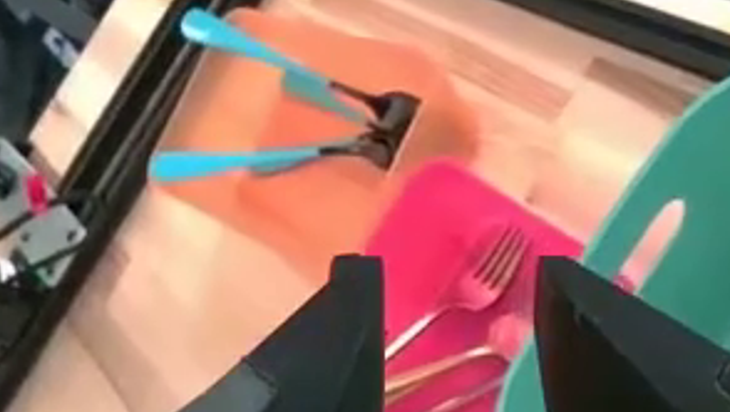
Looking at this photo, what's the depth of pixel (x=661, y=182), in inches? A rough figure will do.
It's 11 inches away.

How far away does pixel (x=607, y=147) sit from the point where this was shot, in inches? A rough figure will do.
Close to 16 inches.

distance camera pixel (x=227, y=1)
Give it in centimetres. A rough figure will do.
I'd estimate 61 centimetres.

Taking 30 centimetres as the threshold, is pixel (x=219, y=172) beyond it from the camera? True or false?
True

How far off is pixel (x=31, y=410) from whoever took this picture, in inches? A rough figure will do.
Close to 24 inches.

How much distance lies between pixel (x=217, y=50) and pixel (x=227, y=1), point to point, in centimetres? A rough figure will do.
Roughly 4 centimetres.

